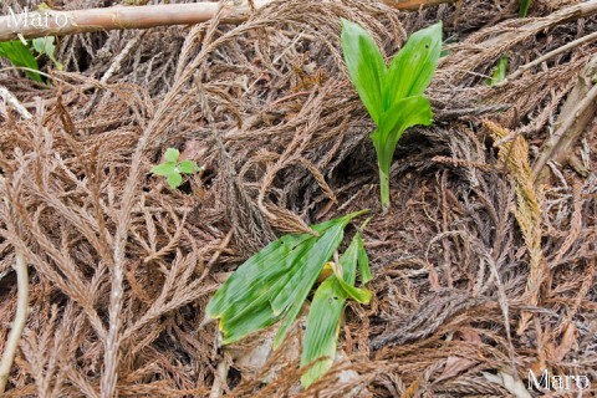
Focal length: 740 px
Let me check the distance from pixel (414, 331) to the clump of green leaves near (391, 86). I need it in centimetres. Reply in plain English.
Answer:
Between pixel (414, 331) and the clump of green leaves near (391, 86), the distance is 22.2 cm.
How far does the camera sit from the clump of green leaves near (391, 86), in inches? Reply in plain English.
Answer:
The estimated depth of the clump of green leaves near (391, 86) from the camera is 26.6 in.
